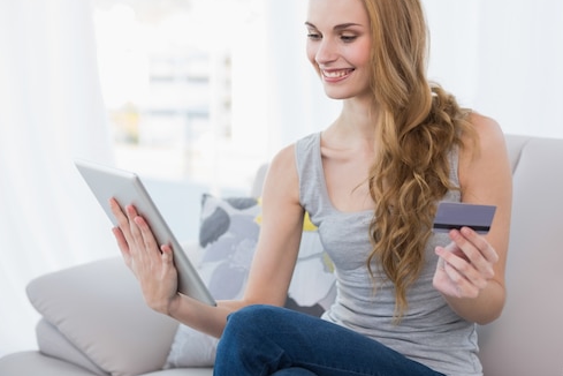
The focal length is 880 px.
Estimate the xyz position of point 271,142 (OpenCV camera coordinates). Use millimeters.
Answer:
(-39, -170, 3277)

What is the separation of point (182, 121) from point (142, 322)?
2086 millimetres

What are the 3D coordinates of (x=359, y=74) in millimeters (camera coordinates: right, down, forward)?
(160, -232, 1793)

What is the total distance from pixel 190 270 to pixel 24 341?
224 cm

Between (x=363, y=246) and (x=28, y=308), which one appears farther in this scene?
(x=28, y=308)

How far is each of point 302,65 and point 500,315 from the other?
1579 millimetres

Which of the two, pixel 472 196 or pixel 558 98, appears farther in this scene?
pixel 558 98

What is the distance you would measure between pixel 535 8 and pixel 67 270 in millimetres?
1537

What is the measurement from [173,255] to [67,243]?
219 centimetres

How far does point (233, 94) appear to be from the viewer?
3.70 metres

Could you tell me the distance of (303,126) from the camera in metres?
3.21

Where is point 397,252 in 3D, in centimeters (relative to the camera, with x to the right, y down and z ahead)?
(23, 12, 172)

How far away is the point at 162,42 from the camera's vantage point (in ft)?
14.7

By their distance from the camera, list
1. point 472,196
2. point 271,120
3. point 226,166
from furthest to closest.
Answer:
point 226,166 > point 271,120 > point 472,196

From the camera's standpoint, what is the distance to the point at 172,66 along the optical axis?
448cm

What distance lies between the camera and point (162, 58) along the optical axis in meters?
4.53

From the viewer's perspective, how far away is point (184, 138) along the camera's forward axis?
4455 millimetres

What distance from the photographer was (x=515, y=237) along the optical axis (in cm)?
197

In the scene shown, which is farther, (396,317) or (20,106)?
(20,106)

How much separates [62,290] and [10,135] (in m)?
1.76

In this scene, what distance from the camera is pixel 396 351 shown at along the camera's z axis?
1678 mm

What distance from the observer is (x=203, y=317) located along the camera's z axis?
1.82 metres

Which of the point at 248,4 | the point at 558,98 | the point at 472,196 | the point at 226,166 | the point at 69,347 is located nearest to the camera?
the point at 472,196
